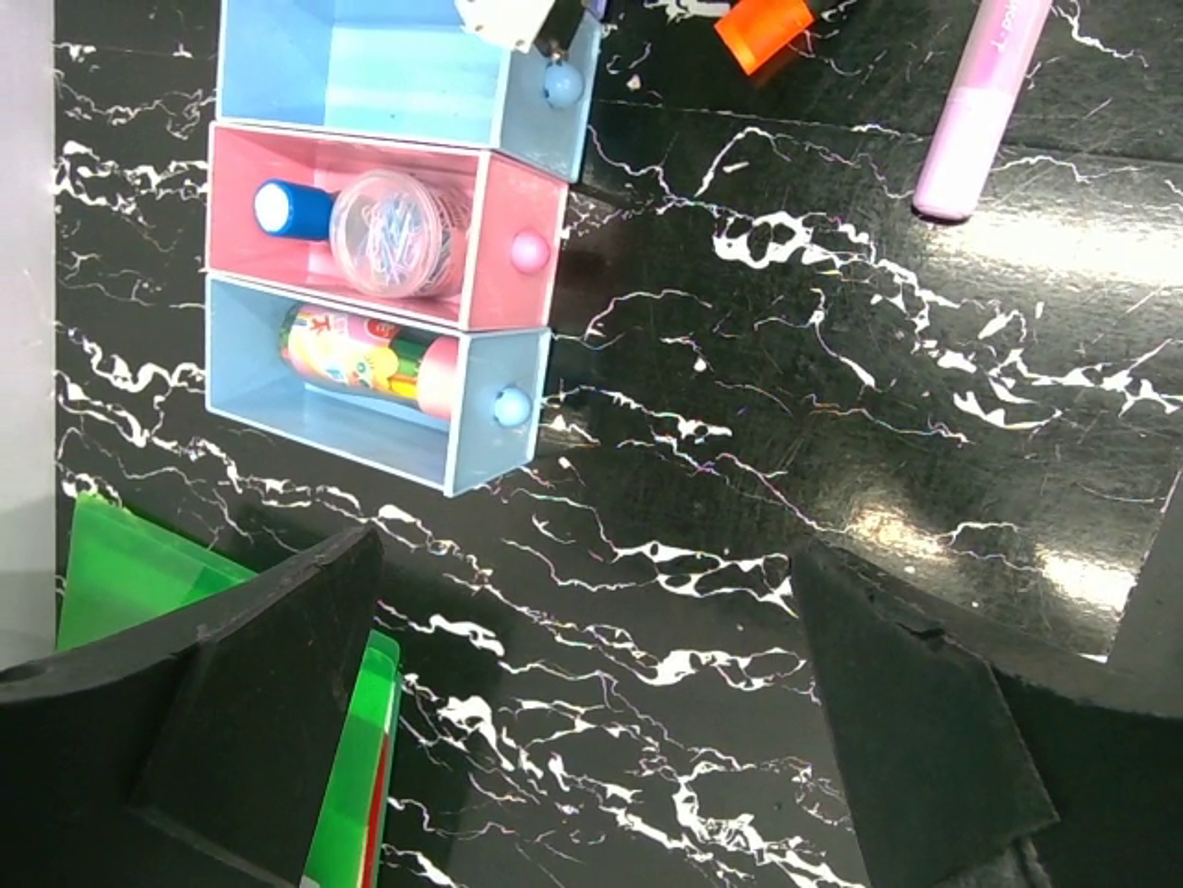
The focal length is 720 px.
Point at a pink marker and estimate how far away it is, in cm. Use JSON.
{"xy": [980, 134], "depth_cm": 27.1}
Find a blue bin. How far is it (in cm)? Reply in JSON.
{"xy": [392, 69], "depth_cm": 38.6}
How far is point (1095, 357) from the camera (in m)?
0.282
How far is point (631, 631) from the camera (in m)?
0.385
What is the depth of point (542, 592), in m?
0.404
